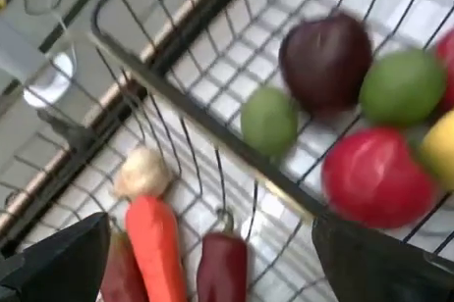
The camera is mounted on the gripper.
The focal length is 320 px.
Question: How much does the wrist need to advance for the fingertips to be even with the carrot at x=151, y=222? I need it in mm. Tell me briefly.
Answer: 129 mm forward.

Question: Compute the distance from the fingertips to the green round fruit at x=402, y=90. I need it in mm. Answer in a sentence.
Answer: It measures 167 mm.

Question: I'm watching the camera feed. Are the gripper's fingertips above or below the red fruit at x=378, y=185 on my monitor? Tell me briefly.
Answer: In the picture, the gripper's fingertips are below the red fruit at x=378, y=185.

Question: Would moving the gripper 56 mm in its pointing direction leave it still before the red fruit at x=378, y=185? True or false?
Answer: true

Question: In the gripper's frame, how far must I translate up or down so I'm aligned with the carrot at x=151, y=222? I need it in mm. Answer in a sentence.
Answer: Shift 69 mm down.

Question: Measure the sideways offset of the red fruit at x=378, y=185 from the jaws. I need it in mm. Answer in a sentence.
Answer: My estimate is 107 mm right.

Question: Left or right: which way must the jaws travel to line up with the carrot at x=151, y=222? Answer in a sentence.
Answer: Pretty sure it's left.

